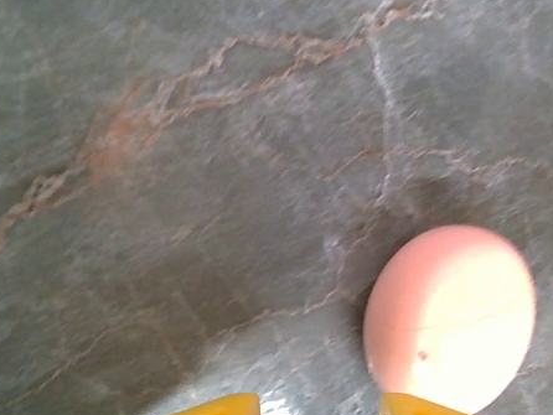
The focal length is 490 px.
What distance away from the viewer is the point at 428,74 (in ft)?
0.405

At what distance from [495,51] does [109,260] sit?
0.114 meters

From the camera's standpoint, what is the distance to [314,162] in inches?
4.38

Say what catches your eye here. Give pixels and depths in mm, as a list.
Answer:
- pink case [451,317]: 108 mm

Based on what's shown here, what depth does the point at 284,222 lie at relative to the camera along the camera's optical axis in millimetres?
109

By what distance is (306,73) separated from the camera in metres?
0.108

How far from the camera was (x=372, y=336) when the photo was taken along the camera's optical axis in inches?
4.41

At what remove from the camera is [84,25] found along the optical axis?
0.089m

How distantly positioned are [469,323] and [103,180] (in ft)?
0.279

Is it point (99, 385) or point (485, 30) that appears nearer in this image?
point (99, 385)

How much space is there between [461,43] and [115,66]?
8.8cm

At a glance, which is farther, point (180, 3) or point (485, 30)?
point (485, 30)

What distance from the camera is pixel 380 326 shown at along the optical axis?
0.363 ft

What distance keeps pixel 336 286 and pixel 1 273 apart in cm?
6.9

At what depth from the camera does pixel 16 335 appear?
0.088 metres

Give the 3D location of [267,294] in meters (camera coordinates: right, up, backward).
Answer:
(-0.002, -0.019, -0.109)

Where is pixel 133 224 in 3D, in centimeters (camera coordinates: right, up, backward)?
(-2.7, -0.3, -9.5)
